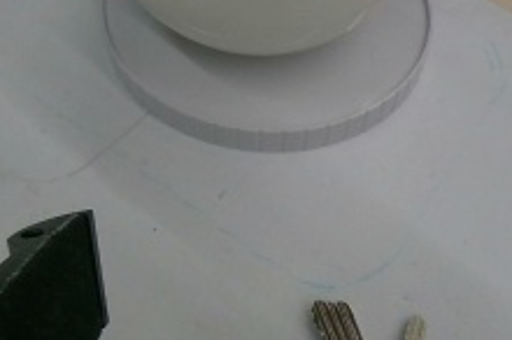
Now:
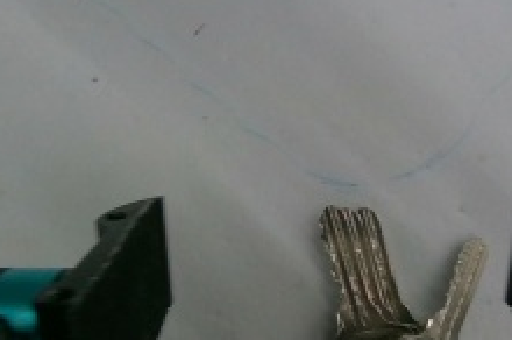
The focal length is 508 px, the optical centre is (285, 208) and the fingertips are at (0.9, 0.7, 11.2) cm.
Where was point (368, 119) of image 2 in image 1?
[337, 244]
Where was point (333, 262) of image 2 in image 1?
[323, 337]
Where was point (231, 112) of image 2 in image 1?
[246, 245]
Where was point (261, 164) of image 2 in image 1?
[269, 277]
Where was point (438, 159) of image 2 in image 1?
[386, 266]
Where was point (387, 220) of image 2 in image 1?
[356, 308]
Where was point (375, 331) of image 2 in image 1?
out of view
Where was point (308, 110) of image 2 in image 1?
[297, 241]
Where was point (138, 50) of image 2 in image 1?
[182, 209]
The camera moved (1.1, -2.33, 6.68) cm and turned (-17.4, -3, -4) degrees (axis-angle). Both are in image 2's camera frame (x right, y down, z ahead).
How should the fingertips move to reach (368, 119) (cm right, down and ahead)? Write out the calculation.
Match in image 1: (337, 244)
Lens distortion: small
Corrected for the turn = (337, 244) rotated by (17.4, 3, 4) degrees = (369, 92)
Disparity in y = 92 - 119 = -27 px
Pixels from centre = 92 - 208 = -116 px
Depth = (focal length × move down - pixels from centre × move ahead) / disparity = (508 × (-2.33) - (-116) × 6.68) / (-27) = (-1183.64 - (-774.88)) / (-27) = -408.76 / (-27) = 15.1 cm
Right of the camera = (x - centre x) × depth / focal length = (368 - 285) × 15.1 / 508 = 2.5 cm
Down from the camera = (y - centre y) × depth / focal length = (119 - 208) × 15.1 / 508 = -2.6 cm
Offset = (right, down, depth) - fingertips = (2.5, -2.6, 15.1) - (0.9, 0.7, 11.2) = (1.6, -3.3, 3.9) cm
Would closing now pinch that exact spot? no
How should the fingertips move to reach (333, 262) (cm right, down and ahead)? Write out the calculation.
Match in image 1: (323, 337)
Lens distortion: small
Corrected for the turn = (323, 337) rotated by (17.4, 3, 4) degrees = (345, 184)
Disparity in y = 184 - 262 = -78 px
Pixels from centre = 184 - 208 = -24 px
Depth = (focal length × move down - pixels from centre × move ahead) / disparity = (508 × (-2.33) - (-24) × 6.68) / (-78) = (-1183.64 - (-160.32)) / (-78) = -1023.32 / (-78) = 13.1 cm
Right of the camera = (x - centre x) × depth / focal length = (333 - 285) × 13.1 / 508 = 1.2 cm
Down from the camera = (y - centre y) × depth / focal length = (262 - 208) × 13.1 / 508 = 1.4 cm
Offset = (right, down, depth) - fingertips = (1.2, 1.4, 13.1) - (0.9, 0.7, 11.2) = (0.3, 0.7, 1.9) cm
Would closing now pinch that exact spot? no
